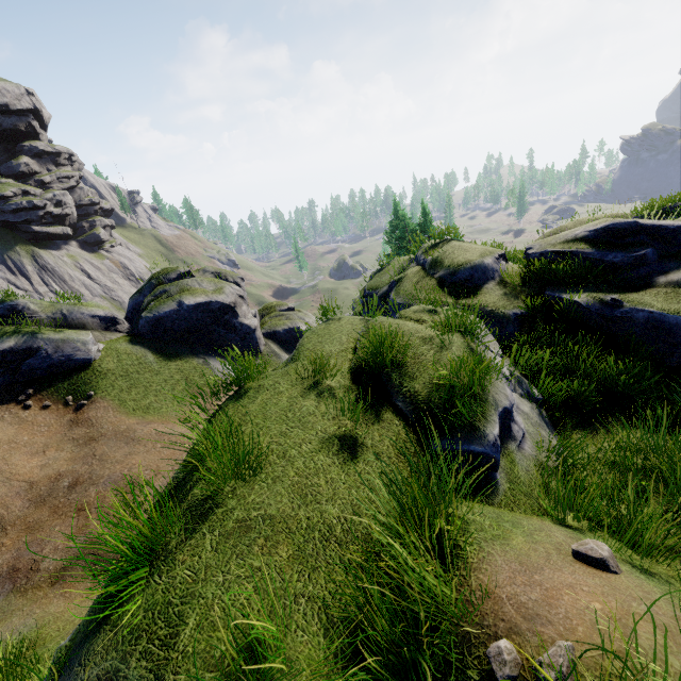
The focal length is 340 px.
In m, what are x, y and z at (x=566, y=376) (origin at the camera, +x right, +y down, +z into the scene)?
(4.89, 0.77, 7.36)

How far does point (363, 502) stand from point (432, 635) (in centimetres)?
129

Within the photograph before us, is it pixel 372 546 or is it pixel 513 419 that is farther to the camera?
pixel 513 419

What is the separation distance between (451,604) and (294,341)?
2058cm

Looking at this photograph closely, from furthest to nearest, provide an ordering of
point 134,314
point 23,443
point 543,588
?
point 134,314, point 23,443, point 543,588

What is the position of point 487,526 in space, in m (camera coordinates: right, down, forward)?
(1.41, 1.77, 3.25)

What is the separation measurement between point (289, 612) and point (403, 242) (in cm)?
3726

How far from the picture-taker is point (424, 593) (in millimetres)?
2604

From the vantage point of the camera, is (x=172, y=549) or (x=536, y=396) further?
(x=536, y=396)

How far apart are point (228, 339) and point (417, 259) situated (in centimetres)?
1153

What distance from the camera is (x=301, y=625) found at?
2.57m

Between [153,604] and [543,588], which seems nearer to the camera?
[543,588]

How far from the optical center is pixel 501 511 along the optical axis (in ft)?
12.8

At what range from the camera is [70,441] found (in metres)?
11.9

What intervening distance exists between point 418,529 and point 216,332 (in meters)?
17.2

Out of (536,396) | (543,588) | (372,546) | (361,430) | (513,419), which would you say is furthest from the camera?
(536,396)

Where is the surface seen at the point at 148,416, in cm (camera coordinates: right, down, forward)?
(-774, 307, 1373)

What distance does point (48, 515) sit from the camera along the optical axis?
938 centimetres

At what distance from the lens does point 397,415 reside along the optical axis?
5016mm

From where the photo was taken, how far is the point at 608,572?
270 centimetres

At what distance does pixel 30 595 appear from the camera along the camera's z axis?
7.48 m

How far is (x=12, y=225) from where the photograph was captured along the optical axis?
4362 cm

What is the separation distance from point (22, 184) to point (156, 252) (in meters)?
30.2
